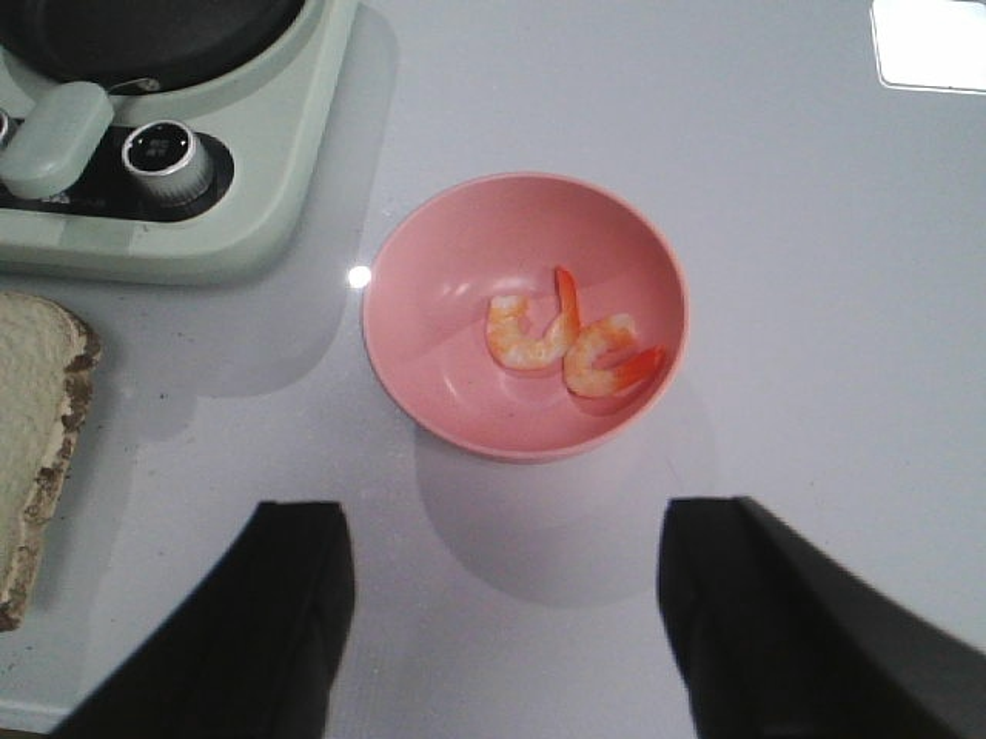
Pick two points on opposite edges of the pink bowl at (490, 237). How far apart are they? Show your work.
Physical size ≈ 13.3 cm
Edge pixels: (364, 316), (687, 316)
Size in the image = 687 - 364 = 323 px
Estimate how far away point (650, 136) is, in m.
0.42
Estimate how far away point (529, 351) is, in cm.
35.6
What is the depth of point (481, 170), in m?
0.42
